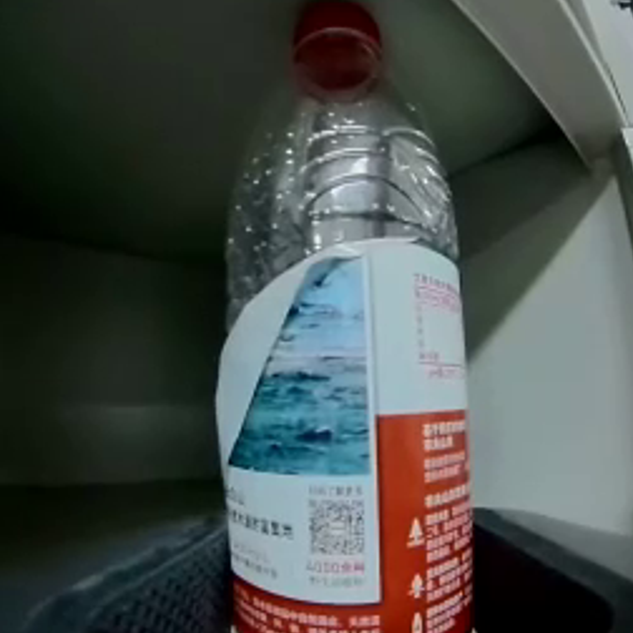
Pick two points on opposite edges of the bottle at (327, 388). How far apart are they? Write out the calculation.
Physical size: about 5.3 cm
Edges: (216, 393), (462, 383)
Apparent size = sqrt((462 - 216)^2 + (393 - 383)^2) = 246 px
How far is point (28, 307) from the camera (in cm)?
28.8
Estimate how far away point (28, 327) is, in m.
0.287
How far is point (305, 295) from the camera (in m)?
0.072
